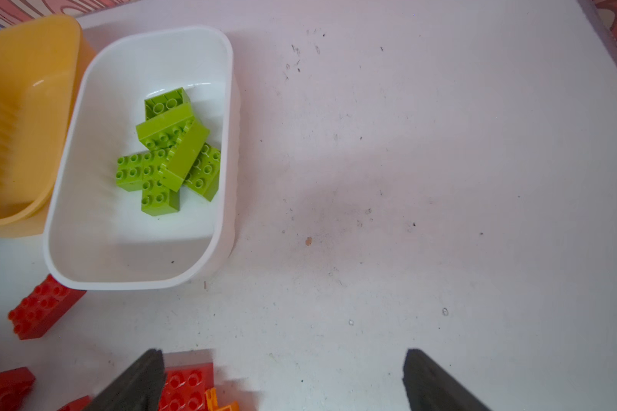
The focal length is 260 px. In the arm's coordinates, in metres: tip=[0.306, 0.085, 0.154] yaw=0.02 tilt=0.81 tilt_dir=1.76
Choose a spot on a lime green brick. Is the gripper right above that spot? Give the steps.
Lime green brick: pixel (160, 131)
Where the gripper would land: (306, 331)
Offset right in the picture ≈ -0.144 m
Offset up in the picture ≈ 0.186 m
Picture right, in the arm's axes = (cos(yaw), sin(yaw)) = (cos(0.02), sin(0.02)) = (1.000, 0.020)
Picture up, in the arm's axes = (-sin(yaw), cos(yaw)) = (-0.020, 1.000)
Move = offset right × picture right + offset up × picture up = -0.144 × (1.000, 0.020) + 0.186 × (-0.020, 1.000) = (-0.148, 0.183) m
Goal = tip + move = (0.306, 0.085) + (-0.148, 0.183) = (0.158, 0.268) m
Length of the move = √((-0.148)² + 0.183²) = 0.235 m
Lined up (within 0.02 m)? 0.235 ≥ 0.02, so no
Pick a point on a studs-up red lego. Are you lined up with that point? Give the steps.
Studs-up red lego: pixel (40, 309)
Where the gripper would land: (306, 331)
Offset right in the picture ≈ -0.263 m
Offset up in the picture ≈ 0.017 m
Picture right, in the arm's axes = (cos(yaw), sin(yaw)) = (cos(0.02), sin(0.02)) = (1.000, 0.020)
Picture up, in the arm's axes = (-sin(yaw), cos(yaw)) = (-0.020, 1.000)
Move = offset right × picture right + offset up × picture up = -0.263 × (1.000, 0.020) + 0.017 × (-0.020, 1.000) = (-0.263, 0.012) m
Goal = tip + move = (0.306, 0.085) + (-0.263, 0.012) = (0.043, 0.097) m
Length of the move = √((-0.263)² + 0.012²) = 0.263 m
Lined up (within 0.02 m)? 0.263 ≥ 0.02, so no
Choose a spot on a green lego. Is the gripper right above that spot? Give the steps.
Green lego: pixel (158, 104)
Where the gripper would land: (306, 331)
Offset right in the picture ≈ -0.158 m
Offset up in the picture ≈ 0.225 m
Picture right, in the arm's axes = (cos(yaw), sin(yaw)) = (cos(0.02), sin(0.02)) = (1.000, 0.020)
Picture up, in the arm's axes = (-sin(yaw), cos(yaw)) = (-0.020, 1.000)
Move = offset right × picture right + offset up × picture up = -0.158 × (1.000, 0.020) + 0.225 × (-0.020, 1.000) = (-0.163, 0.222) m
Goal = tip + move = (0.306, 0.085) + (-0.163, 0.222) = (0.143, 0.307) m
Length of the move = √((-0.163)² + 0.222²) = 0.275 m
Lined up (within 0.02 m)? 0.275 ≥ 0.02, so no
